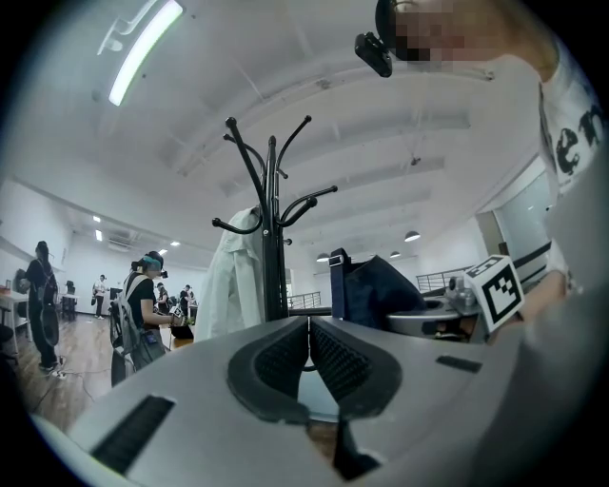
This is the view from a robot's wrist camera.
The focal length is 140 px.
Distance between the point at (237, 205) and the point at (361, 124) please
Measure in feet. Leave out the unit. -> 11.3
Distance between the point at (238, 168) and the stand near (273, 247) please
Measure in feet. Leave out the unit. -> 9.8
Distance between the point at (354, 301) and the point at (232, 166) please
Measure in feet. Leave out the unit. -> 10.4
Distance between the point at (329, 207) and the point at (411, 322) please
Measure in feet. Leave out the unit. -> 14.2
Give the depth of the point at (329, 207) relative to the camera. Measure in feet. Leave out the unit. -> 14.0
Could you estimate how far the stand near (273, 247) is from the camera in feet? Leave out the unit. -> 1.0
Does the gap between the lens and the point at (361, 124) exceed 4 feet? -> Yes
